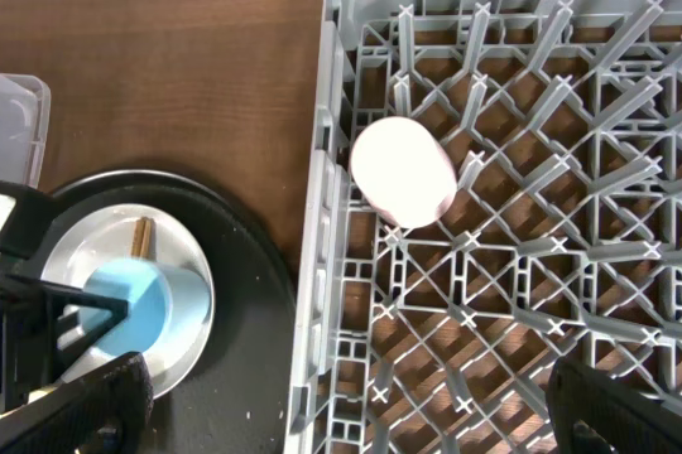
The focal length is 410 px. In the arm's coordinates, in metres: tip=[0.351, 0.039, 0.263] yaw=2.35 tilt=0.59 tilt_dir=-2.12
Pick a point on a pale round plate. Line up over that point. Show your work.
Pale round plate: at (95, 244)
Where the gripper would land: (392, 310)
Error right in the image ≈ -0.297 m
Error up in the image ≈ 0.060 m
Image right, in the arm's axes = (cos(yaw), sin(yaw)) = (cos(2.35), sin(2.35)) = (-0.703, 0.711)
Image up, in the arm's axes = (-sin(yaw), cos(yaw)) = (-0.711, -0.703)
Move = error right * image right + error up * image up = -0.297 * (-0.703, 0.711) + 0.060 * (-0.711, -0.703) = (0.166, -0.253) m
Goal = tip + move = (0.351, 0.039) + (0.166, -0.253) = (0.517, -0.214) m
Distance to move = sqrt(0.166^2 + (-0.253)^2) = 0.303 m
Lined up to begin with (within 0.02 m)? 0.303 >= 0.02, so no
